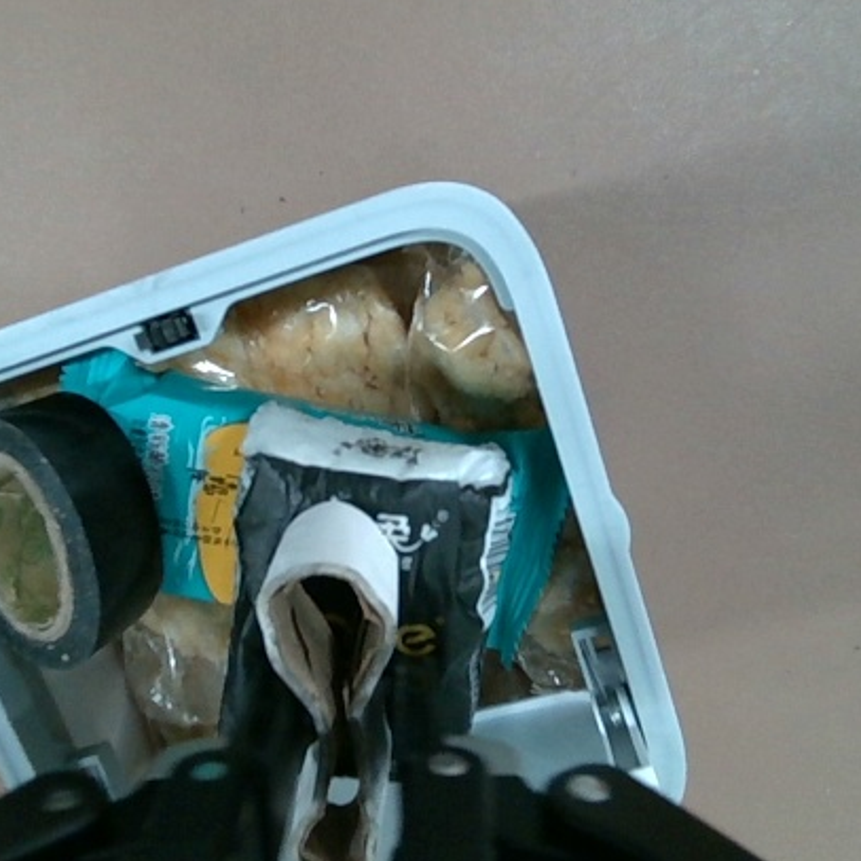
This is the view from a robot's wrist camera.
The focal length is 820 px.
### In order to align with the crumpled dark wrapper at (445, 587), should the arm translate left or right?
right

